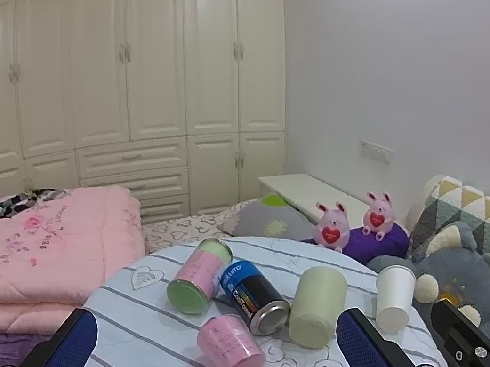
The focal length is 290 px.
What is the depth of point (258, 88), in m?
1.966
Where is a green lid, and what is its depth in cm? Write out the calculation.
Pixel: (183, 294)
Edges: (170, 283), (202, 313)
Size in the image = √((202 − 170)² + (313 − 283)²) = 44 px
True size ≈ 6.5 cm
Depth = focal length × true size / size in the image = 290 × 6.5 / 44 = 42.8 cm
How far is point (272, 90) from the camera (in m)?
1.998
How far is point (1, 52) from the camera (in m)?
1.290
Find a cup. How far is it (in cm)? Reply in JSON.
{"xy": [395, 283], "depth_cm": 37.4}
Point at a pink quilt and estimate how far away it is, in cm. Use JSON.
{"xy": [18, 273], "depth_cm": 75.7}
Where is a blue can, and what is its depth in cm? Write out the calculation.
Pixel: (251, 292)
Edges: (236, 309), (271, 285)
Size in the image = √((271 − 236)² + (309 − 285)²) = 42 px
True size ≈ 6.0 cm
Depth = focal length × true size / size in the image = 290 × 6.0 / 42 = 41.4 cm
